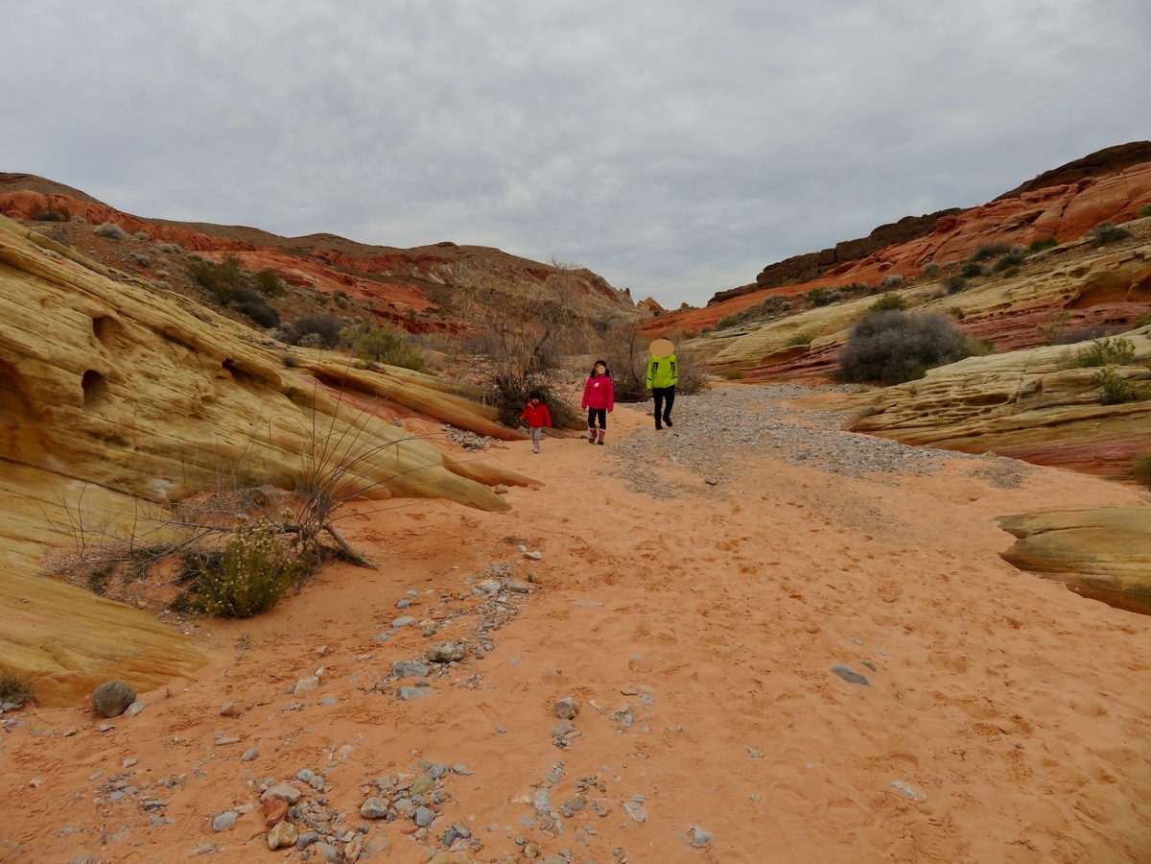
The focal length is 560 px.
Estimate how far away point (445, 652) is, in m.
3.507
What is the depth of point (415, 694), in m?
3.120
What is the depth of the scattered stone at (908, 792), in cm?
282.4
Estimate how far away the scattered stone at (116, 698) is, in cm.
269.9
